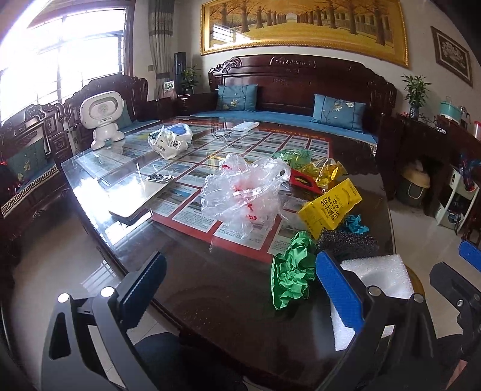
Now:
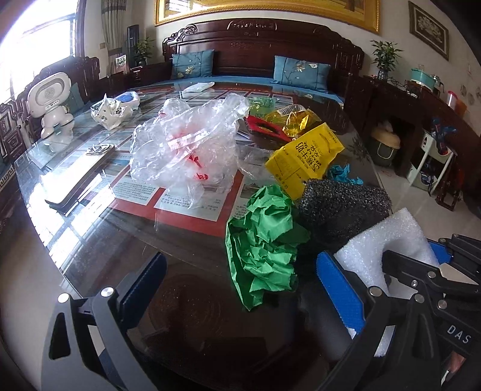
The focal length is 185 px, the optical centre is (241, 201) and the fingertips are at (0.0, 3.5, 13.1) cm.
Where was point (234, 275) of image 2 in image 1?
[272, 287]
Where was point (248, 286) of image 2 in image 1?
[280, 295]
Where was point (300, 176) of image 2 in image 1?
[321, 223]
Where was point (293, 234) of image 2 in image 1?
[311, 262]
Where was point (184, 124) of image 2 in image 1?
[243, 179]
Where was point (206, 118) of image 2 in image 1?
[259, 177]
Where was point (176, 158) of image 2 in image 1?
[238, 204]
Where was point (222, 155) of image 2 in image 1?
[269, 205]
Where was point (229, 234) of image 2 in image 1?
[274, 262]
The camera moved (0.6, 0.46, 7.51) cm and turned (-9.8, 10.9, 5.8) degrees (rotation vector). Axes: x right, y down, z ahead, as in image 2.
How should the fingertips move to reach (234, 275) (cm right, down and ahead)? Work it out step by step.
Match in image 1: (272, 287)
Lens distortion: too large to triangulate
Estimated depth ≈ 11.6 cm
Right of the camera ≈ -0.5 cm
Down from the camera ≈ 5.0 cm
Offset = (right, down, depth) − fingertips = (-0.5, 5.0, 11.6) − (0.0, 3.5, 13.1) = (-0.5, 1.5, -1.5) cm
Between the fingers? maybe
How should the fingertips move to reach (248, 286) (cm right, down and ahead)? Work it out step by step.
Match in image 1: (280, 295)
Lens distortion: too large to triangulate
Estimated depth ≈ 11.7 cm
Right of the camera ≈ 0.5 cm
Down from the camera ≈ 5.8 cm
Offset = (right, down, depth) − fingertips = (0.5, 5.8, 11.7) − (0.0, 3.5, 13.1) = (0.5, 2.3, -1.4) cm
Between the fingers? no
